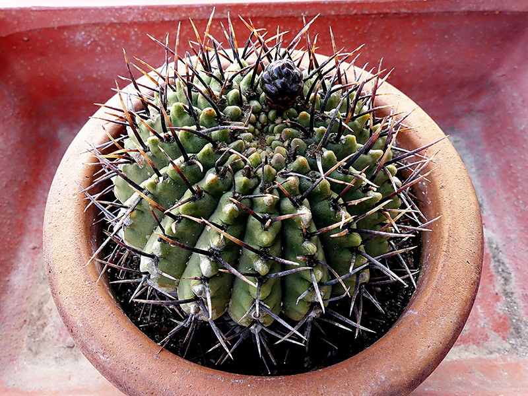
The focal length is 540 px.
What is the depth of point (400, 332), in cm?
24.0
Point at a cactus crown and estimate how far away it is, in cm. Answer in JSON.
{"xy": [258, 191], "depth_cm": 21.0}
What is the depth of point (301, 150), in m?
0.221
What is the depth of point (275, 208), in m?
0.208
